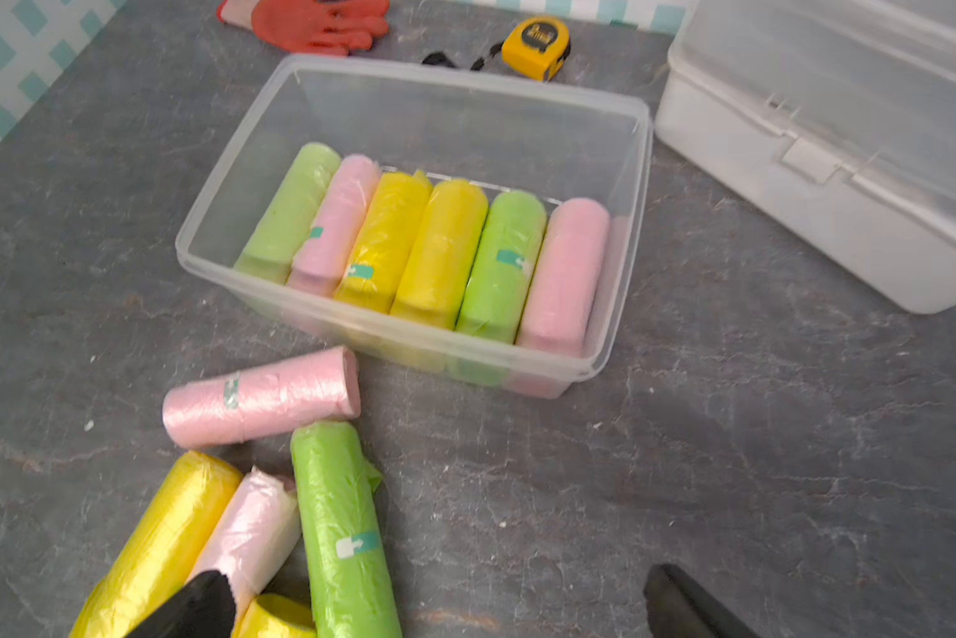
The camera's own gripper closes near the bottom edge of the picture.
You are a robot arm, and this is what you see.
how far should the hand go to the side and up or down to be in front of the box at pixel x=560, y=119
right by 9.2 cm, up by 9.6 cm
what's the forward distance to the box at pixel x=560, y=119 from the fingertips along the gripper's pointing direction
30.3 cm
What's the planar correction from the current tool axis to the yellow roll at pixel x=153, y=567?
left by 18.0 cm, down by 14.2 cm
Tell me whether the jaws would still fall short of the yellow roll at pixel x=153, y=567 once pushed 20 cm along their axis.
no
